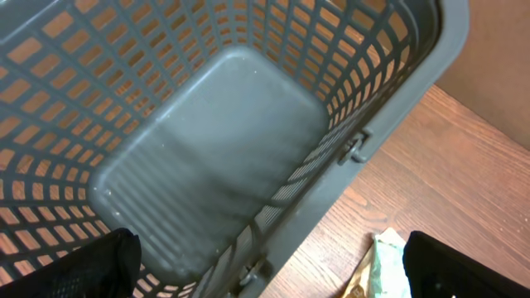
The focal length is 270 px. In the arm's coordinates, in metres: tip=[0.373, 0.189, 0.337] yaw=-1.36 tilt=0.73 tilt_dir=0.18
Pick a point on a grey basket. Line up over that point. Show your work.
Grey basket: at (438, 57)
Where the gripper would land: (261, 237)
Gap right in the image ≈ 0.107 m
Gap up in the image ≈ 0.107 m
Image right, in the arm's axes = (cos(yaw), sin(yaw)) = (cos(-1.36), sin(-1.36)) = (0.209, -0.978)
Image up, in the arm's axes = (-sin(yaw), cos(yaw)) = (0.978, 0.209)
Move = gap right × image right + gap up × image up = 0.107 × (0.209, -0.978) + 0.107 × (0.978, 0.209) = (0.127, -0.082) m
New position = tip + move = (0.373, 0.189) + (0.127, -0.082) = (0.500, 0.107) m
Distance to move = √(0.127² + (-0.082)²) = 0.151 m
Lined up already (within 0.02 m)? 0.151 ≥ 0.02, so no
